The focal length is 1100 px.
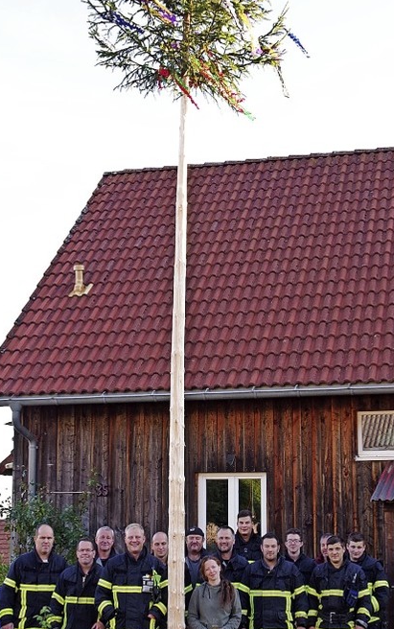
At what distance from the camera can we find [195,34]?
1112 centimetres

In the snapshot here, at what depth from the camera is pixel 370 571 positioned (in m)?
10.8

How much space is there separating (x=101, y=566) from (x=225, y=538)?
4.23 ft

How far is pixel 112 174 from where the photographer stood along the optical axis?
18.6m

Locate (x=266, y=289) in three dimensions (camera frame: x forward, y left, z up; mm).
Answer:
(15013, -942, 347)

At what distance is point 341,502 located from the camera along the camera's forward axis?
13393 mm

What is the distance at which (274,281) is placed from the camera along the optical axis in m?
15.1

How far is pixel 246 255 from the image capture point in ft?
51.6

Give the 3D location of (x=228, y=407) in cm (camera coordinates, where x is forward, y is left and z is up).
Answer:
(1406, -40, -118)

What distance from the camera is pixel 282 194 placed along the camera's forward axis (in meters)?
16.8

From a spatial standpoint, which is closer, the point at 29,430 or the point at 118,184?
the point at 29,430

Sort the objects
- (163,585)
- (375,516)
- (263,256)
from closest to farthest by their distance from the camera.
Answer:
(163,585)
(375,516)
(263,256)

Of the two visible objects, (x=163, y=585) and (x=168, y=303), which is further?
(x=168, y=303)

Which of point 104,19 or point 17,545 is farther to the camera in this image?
point 17,545

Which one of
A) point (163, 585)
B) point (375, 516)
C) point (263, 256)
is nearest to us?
point (163, 585)

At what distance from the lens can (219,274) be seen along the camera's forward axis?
15.6m

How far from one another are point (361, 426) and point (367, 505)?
0.97 metres

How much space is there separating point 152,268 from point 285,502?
4.17 m

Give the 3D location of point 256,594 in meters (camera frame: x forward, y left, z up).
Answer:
(10.70, -0.58, -2.72)

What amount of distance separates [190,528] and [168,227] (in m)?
5.48

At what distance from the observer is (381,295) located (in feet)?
46.8

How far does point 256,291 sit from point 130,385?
7.66 ft

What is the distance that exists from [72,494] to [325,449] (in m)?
3.41
